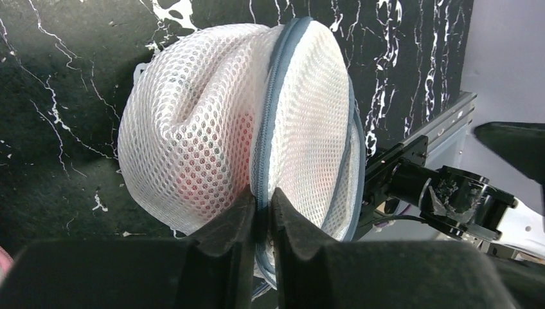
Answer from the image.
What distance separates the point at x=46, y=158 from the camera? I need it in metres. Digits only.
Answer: 0.174
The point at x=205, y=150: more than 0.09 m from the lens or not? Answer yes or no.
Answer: yes
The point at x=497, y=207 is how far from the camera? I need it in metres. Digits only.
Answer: 0.345
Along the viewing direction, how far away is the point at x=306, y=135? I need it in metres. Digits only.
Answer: 0.161
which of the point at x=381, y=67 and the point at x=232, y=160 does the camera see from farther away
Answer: point at x=381, y=67
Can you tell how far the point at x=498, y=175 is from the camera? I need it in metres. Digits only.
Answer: 0.605
